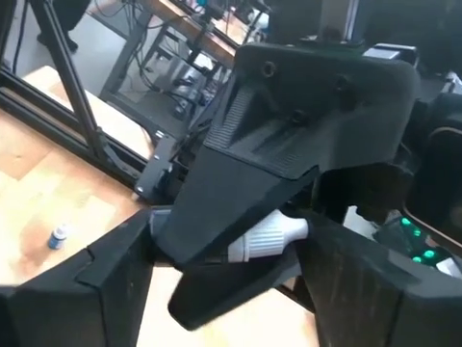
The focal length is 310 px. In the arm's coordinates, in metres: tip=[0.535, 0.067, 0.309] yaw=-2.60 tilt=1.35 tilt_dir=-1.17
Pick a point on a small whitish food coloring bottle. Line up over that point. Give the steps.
Small whitish food coloring bottle: at (268, 237)
Going straight down, the gripper lands at: (219, 226)
Offset right in the image: about 0.004 m
Offset up in the image: about -0.016 m
Image right, in the arm's axes = (cos(yaw), sin(yaw)) = (cos(-2.60), sin(-2.60)) = (-0.857, -0.516)
Image up, in the arm's axes = (-sin(yaw), cos(yaw)) = (0.516, -0.857)
Move = offset right * image right + offset up * image up = 0.004 * (-0.857, -0.516) + (-0.016) * (0.516, -0.857) = (-0.012, 0.012) m
Target = tip + move = (0.535, 0.067) + (-0.012, 0.012) = (0.523, 0.079) m
Length of the move = sqrt((-0.012)^2 + 0.012^2) = 0.017 m
Already lined up (within 0.02 m)? 0.017 < 0.02, so yes
